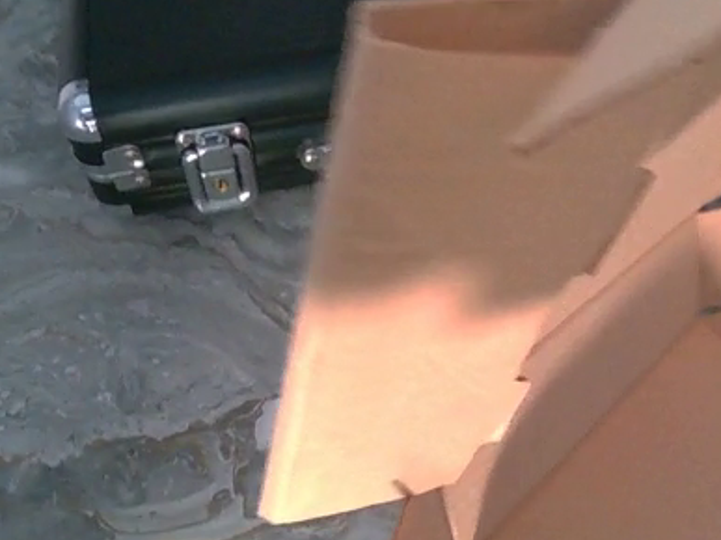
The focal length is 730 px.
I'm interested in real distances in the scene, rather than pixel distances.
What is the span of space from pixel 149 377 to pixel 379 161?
202 mm

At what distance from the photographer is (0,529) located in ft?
0.756

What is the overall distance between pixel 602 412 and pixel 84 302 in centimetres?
19.5

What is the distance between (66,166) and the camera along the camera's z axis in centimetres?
32.3

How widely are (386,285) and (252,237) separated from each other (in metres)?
0.208

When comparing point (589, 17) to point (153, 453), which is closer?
point (589, 17)

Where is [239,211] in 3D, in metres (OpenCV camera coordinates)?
(-0.051, -0.024, 0.307)

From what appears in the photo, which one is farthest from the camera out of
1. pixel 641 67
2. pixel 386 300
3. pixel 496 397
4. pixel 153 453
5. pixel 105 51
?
pixel 105 51

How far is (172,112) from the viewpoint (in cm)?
25.8

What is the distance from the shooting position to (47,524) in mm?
231

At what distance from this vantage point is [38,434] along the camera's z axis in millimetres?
250

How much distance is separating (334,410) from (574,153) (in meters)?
0.050

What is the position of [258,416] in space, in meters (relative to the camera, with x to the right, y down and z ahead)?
(-0.036, 0.051, 0.253)

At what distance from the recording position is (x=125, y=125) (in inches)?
10.09

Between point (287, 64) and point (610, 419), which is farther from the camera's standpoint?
point (287, 64)

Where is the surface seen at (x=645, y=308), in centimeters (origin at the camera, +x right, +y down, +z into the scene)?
(9.1, 1.3, 23.8)

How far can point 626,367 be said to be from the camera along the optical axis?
0.791 feet

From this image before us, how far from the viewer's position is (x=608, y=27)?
8.4 centimetres

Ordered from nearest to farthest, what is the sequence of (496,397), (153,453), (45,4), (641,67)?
(641,67) → (496,397) → (153,453) → (45,4)

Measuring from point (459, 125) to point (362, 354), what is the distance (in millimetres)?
37

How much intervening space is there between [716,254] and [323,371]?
0.661ft

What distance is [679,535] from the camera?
8.59 inches

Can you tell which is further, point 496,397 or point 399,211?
point 496,397
